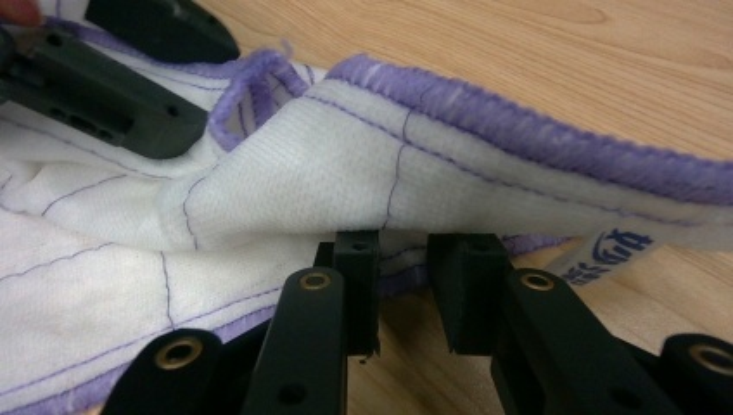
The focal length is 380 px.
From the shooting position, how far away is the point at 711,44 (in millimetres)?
152

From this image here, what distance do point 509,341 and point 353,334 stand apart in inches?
1.14

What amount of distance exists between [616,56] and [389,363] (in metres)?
0.149

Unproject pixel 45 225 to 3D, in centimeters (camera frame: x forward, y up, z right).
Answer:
(10.5, -0.5, -9.0)

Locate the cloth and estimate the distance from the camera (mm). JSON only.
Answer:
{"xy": [286, 182], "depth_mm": 79}

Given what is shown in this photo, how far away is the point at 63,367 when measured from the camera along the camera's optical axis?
8.6 cm

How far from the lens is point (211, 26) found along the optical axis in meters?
0.129

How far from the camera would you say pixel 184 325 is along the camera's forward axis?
0.090m

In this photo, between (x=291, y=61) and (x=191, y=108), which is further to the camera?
(x=291, y=61)

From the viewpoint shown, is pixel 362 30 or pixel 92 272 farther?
pixel 362 30

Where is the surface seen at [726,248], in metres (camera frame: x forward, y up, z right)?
(0.109, -0.012, 0.105)

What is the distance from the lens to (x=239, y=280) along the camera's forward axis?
9.5cm

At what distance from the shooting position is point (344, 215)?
81 millimetres

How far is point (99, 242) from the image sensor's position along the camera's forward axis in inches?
4.01

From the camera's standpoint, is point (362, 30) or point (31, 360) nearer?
point (31, 360)

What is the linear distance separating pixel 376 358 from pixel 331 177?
0.172ft

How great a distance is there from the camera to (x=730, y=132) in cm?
13.1

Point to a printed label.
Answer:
(609, 255)

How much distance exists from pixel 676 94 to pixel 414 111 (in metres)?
0.130
